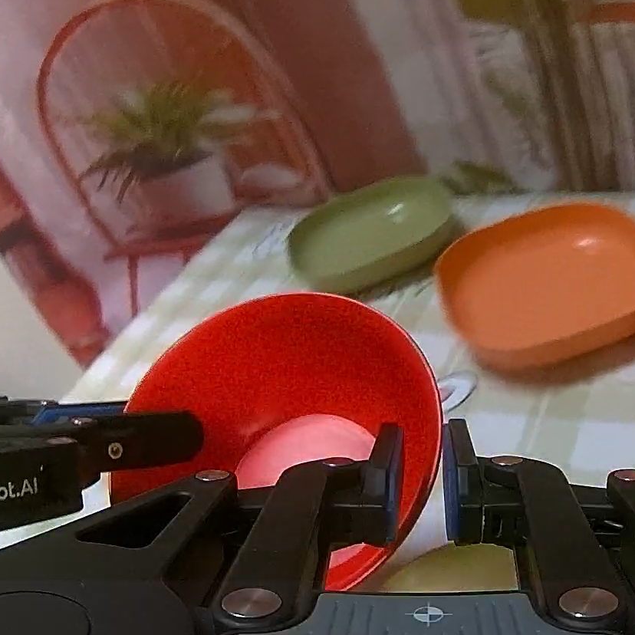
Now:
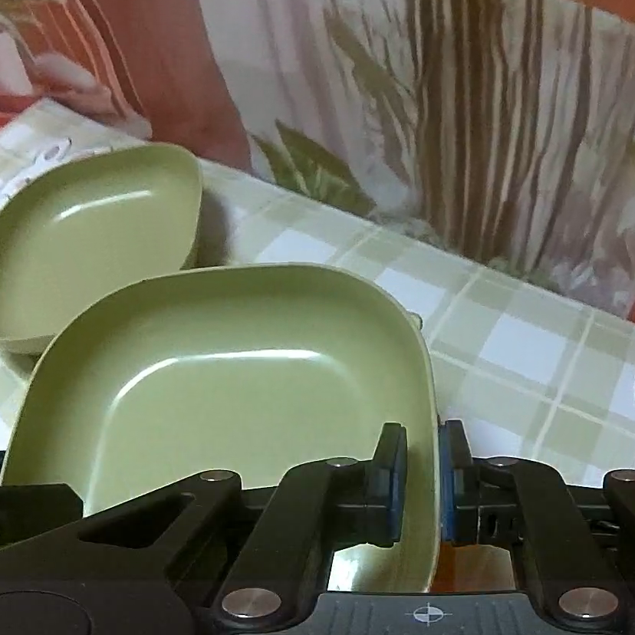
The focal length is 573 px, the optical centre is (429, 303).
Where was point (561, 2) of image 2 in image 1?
[600, 26]
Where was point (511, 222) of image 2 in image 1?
[615, 167]
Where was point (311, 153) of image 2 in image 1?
[481, 175]
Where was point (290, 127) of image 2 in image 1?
[464, 161]
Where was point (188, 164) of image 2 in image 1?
[417, 182]
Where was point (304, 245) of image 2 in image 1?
[504, 207]
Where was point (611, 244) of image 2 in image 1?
out of view
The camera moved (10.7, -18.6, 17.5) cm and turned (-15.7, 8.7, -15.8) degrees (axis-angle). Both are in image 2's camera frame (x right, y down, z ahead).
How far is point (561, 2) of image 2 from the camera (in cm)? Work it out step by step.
Same point in image 1: (600, 26)
Lens distortion: too large to triangulate
Depth ≈ 21.5 cm
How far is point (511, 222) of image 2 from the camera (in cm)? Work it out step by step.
Same point in image 1: (615, 167)
Lens distortion: too large to triangulate
Depth ≈ 33.8 cm
